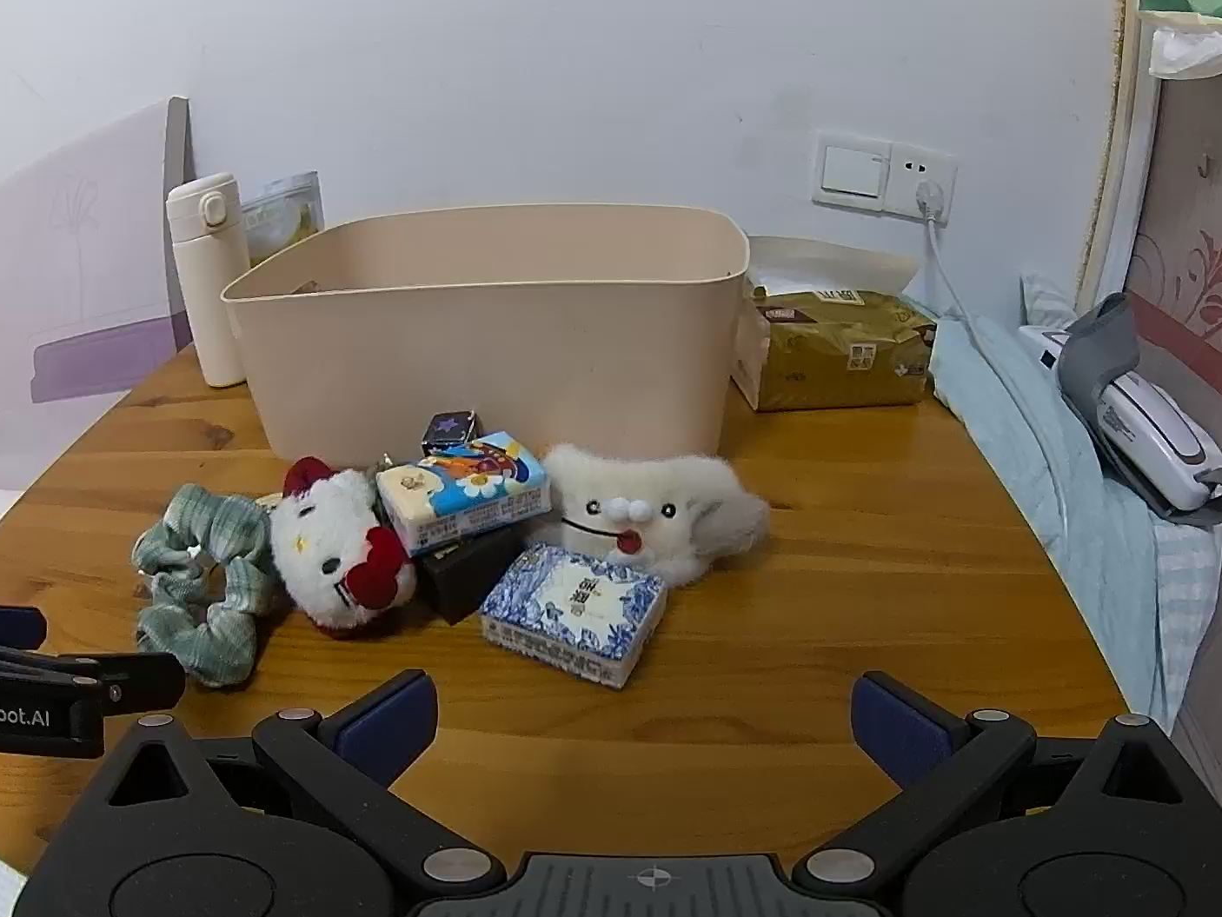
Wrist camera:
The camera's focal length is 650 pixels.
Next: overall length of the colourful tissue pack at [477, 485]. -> around 2.6 in
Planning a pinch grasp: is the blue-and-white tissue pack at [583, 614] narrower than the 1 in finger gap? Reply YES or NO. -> NO
